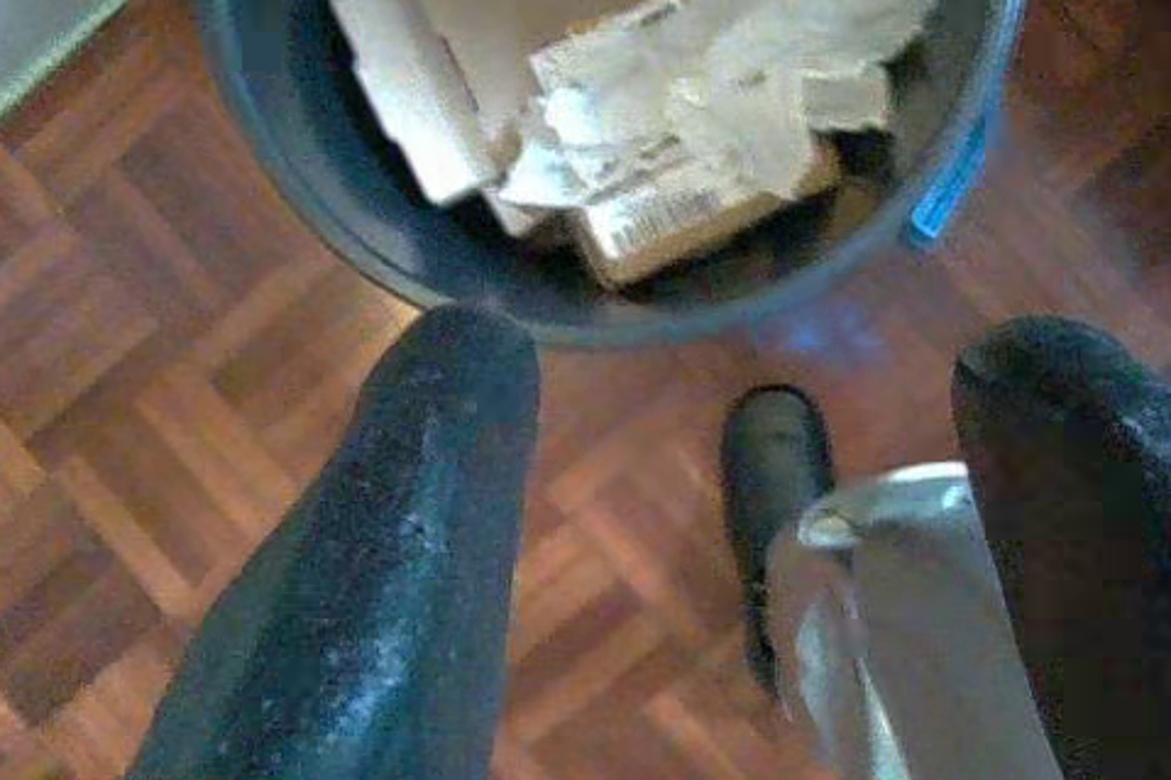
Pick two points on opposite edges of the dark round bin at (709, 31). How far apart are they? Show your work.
True size ≈ 29.3 cm
Endpoints: (206, 31), (1015, 31)
Size in the image = 1015 - 206 = 809 px
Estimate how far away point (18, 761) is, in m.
0.641
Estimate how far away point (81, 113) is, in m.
0.648
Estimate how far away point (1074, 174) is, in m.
0.620
